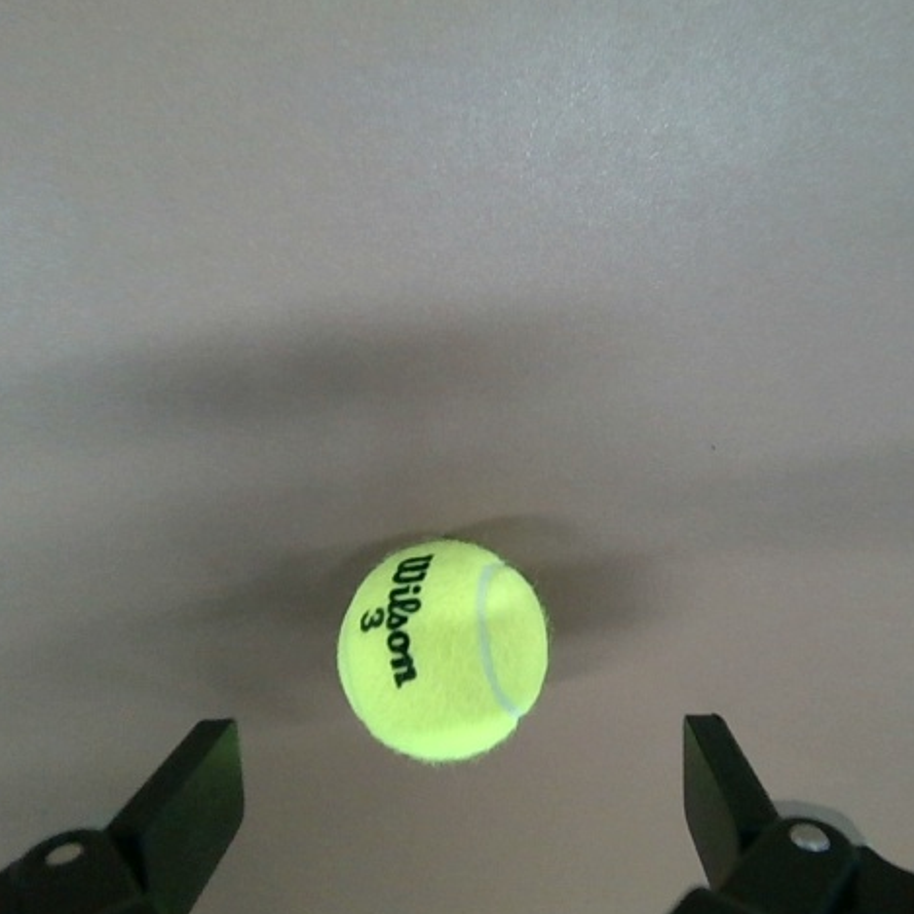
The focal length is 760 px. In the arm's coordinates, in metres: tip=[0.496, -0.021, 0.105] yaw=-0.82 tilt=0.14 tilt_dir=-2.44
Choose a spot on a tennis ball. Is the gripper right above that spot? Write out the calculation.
Tennis ball: at (441, 655)
Spot straight below the gripper: (476, 593)
Gap right in the picture ≈ -0.009 m
Gap up in the picture ≈ -0.013 m
Picture right, in the arm's axes = (cos(yaw), sin(yaw)) = (cos(-0.82), sin(-0.82)) = (0.682, -0.731)
Picture up, in the arm's axes = (-sin(yaw), cos(yaw)) = (0.731, 0.682)
Move = gap right × picture right + gap up × picture up = -0.009 × (0.682, -0.731) + (-0.013) × (0.731, 0.682) = (-0.016, -0.002) m
New position = tip + move = (0.496, -0.021) + (-0.016, -0.002) = (0.480, -0.023) m
Length of the move = √((-0.016)² + (-0.002)²) = 0.016 m
Lined up (within 0.02 m)? 0.016 < 0.02, so yes
